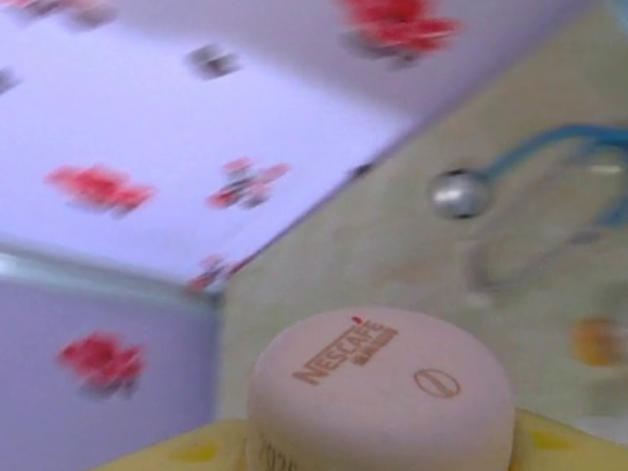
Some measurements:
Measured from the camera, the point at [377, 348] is 9 cm away.
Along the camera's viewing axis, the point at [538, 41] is 57 cm out.
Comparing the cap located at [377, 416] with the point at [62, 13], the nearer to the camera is the cap located at [377, 416].
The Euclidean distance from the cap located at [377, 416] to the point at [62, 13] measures 57 cm.
